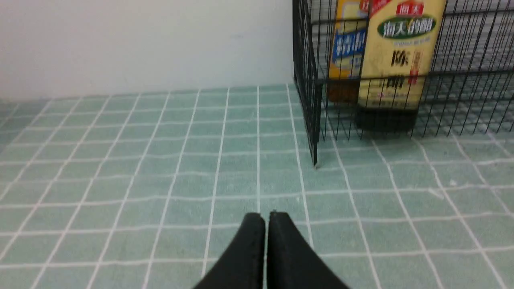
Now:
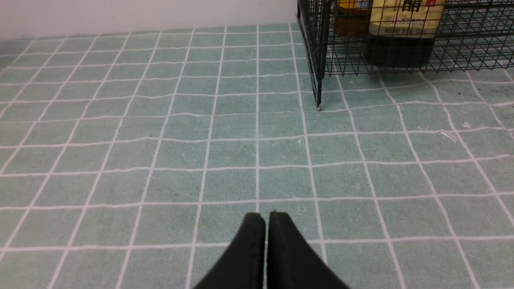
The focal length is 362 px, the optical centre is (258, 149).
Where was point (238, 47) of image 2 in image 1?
[240, 108]
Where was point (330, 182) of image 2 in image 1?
[327, 239]
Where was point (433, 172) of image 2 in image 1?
[422, 228]
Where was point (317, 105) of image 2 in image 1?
[313, 164]
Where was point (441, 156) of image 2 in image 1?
[429, 213]
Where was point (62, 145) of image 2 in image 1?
[77, 203]
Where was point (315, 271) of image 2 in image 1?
on the gripper
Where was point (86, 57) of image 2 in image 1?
[99, 117]
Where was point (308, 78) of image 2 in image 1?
[305, 137]
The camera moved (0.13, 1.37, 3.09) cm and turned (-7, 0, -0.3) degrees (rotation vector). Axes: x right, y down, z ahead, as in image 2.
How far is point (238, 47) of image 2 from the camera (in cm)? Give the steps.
Same point in image 1: (240, 108)
Lens distortion: small
Without the rotation = (240, 108) rotated by (7, 0, 0.3) degrees = (240, 62)
Shift in y = 62 - 47 = 15 px
Pixels from centre = 62 - 149 = -87 px
Depth = (focal length * move down - pixels from centre * move ahead) / shift = (362 * 1.37 - (-87) * 3.09) / 15 = (495.94 - (-268.83)) / 15 = 764.77 / 15 = 51.0 cm
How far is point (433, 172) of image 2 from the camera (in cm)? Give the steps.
Same point in image 1: (422, 228)
Lens distortion: small
Without the rotation = (422, 228) rotated by (7, 0, 0.3) degrees = (419, 183)
Shift in x = 419 - 433 = -14 px
Pixels from centre = 419 - 258 = 161 px
Depth = (focal length * move right - pixels from centre * move ahead) / shift = (362 * 0.13 - 161 * 3.09) / (-14) = (47.06 - 497.49) / (-14) = -450.43 / (-14) = 32.2 cm
